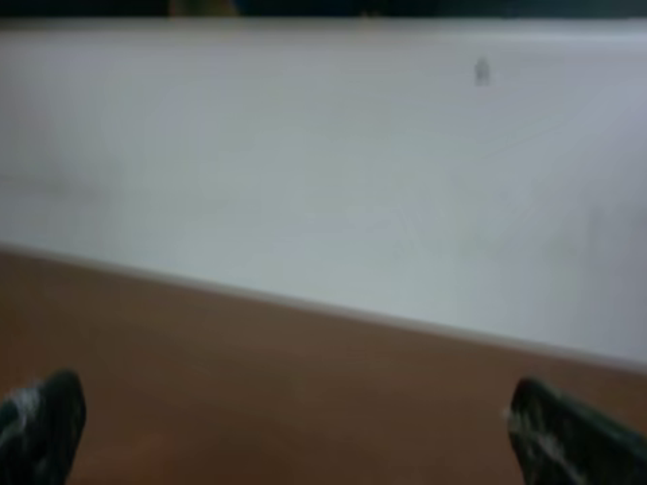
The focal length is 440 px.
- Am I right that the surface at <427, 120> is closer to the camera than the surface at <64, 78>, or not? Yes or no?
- yes
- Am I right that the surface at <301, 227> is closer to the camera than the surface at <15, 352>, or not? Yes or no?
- no
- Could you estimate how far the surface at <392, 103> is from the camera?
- 55.1 cm
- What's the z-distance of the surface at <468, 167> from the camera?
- 55.0 cm
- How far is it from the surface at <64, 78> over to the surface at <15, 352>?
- 42.8 cm
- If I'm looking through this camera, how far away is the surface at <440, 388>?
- 49.0 cm
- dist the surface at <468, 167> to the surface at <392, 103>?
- 12.3 cm
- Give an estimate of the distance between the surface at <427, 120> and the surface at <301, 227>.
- 22.1 cm
